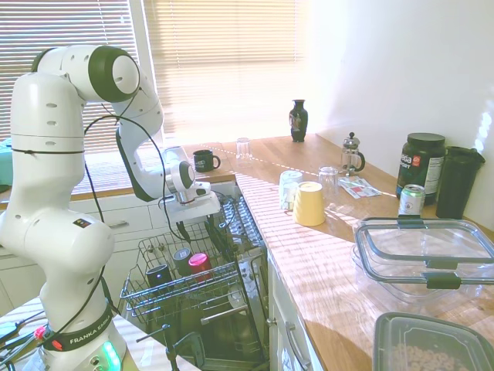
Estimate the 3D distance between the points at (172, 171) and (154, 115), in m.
0.201
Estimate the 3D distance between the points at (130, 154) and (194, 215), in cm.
33.5
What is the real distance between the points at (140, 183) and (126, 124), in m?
0.212
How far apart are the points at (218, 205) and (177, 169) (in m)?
0.223
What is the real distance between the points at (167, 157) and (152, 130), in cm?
19.7
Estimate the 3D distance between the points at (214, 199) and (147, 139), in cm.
34.0
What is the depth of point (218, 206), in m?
1.043
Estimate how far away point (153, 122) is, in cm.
73.4
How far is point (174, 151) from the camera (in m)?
0.950
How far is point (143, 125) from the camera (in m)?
0.726
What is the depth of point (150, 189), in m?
0.888
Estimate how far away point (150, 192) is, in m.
0.893
